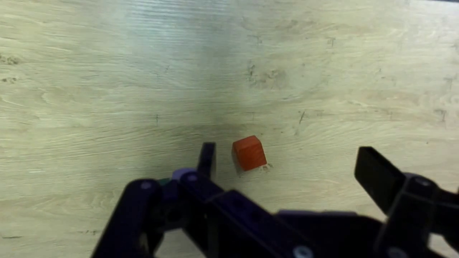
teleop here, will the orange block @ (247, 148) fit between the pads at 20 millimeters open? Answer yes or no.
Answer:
no
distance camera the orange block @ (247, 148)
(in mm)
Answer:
about 425 millimeters
